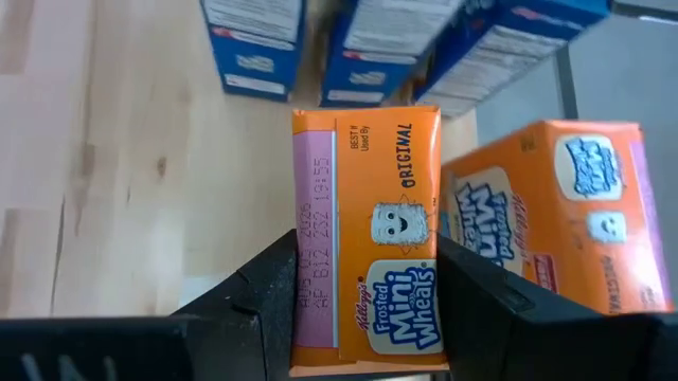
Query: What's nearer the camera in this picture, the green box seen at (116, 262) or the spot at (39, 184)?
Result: I can't see the green box here.
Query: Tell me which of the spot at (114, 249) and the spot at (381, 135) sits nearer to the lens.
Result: That's the spot at (381, 135).
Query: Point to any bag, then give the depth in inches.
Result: I don't see the bag anywhere in the frame.
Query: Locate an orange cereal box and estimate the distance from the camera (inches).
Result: (367, 229), 3 inches
